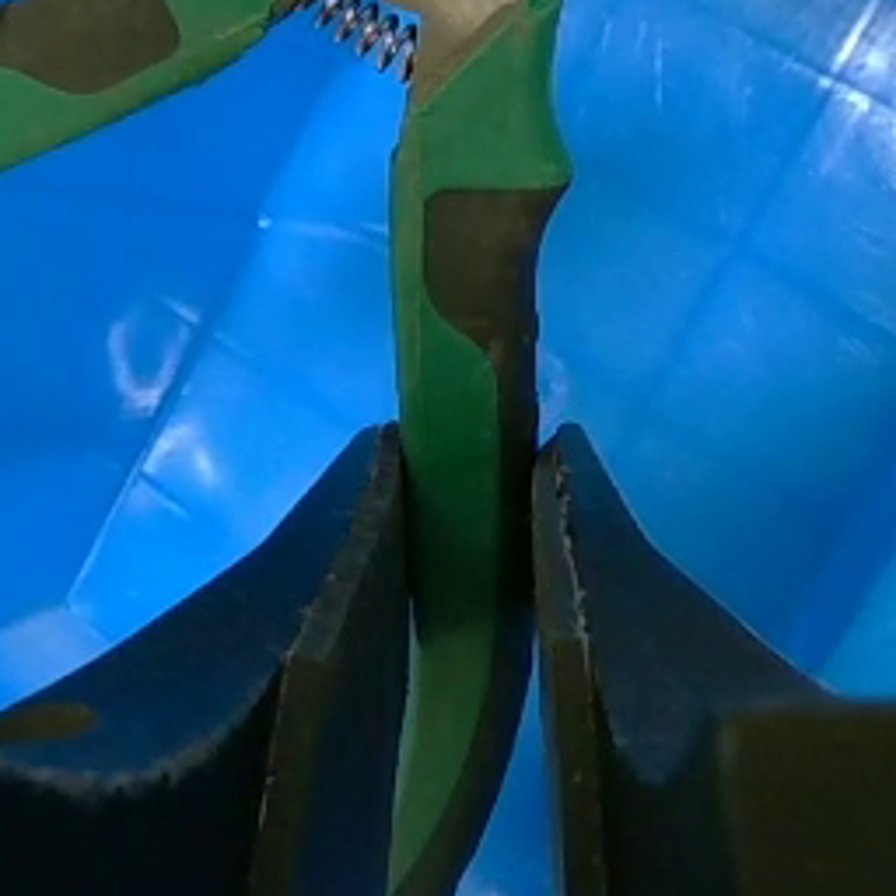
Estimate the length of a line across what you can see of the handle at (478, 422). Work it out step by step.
Physical span ~ 7.5 cm
Edges: (475, 849), (482, 41)
Span in pixels = sqrt((482 - 475)**2 + (849 - 41)**2) = 808 px
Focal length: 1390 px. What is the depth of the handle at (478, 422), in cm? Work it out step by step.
Depth = focal length * physical span / span in pixels = 1390 * 7.5 / 808 = 12.9 cm
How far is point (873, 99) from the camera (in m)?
0.241
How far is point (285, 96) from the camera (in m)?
0.256
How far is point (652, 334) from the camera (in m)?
0.252
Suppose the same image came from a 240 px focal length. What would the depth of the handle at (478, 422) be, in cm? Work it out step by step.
Depth = focal length * physical span / span in pixels = 240 * 7.5 / 808 = 2.2 cm
